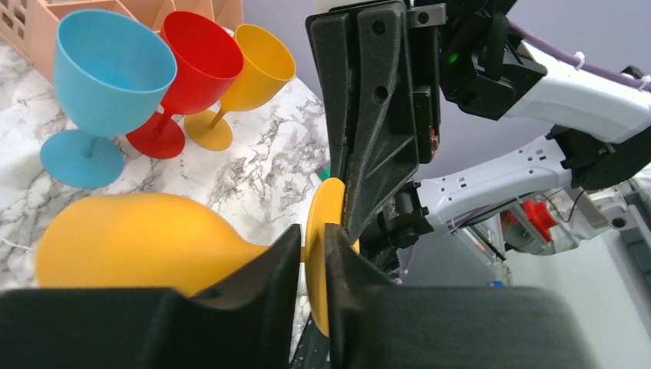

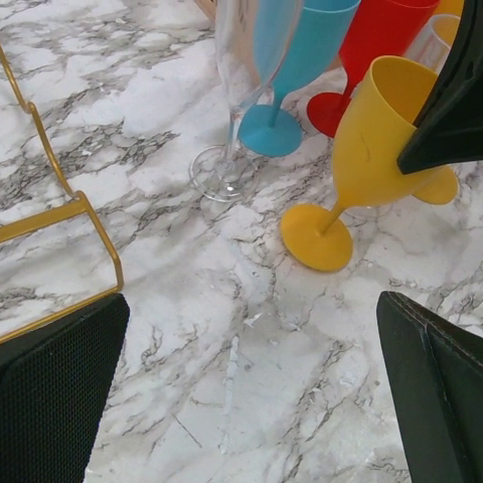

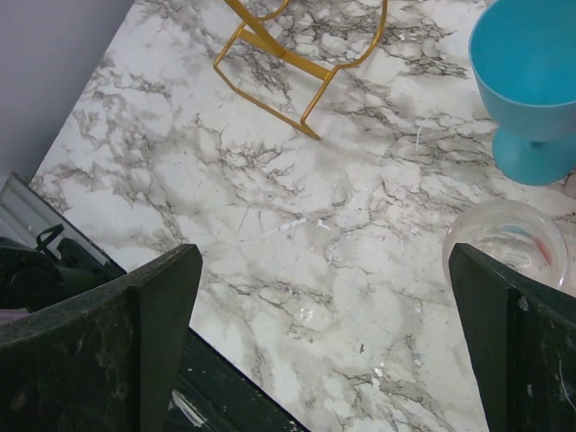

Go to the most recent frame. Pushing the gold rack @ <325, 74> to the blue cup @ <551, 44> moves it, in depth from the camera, closer
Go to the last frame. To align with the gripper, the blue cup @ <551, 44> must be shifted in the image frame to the left.
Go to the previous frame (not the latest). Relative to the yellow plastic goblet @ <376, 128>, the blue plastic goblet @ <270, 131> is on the left in the image.
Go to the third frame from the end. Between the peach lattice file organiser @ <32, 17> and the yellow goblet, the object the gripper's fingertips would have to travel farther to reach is the peach lattice file organiser.
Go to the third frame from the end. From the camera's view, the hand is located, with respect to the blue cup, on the right.
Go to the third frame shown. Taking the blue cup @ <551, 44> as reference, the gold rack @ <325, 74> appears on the left side in the photo.
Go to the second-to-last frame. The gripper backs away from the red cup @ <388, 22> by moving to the left.
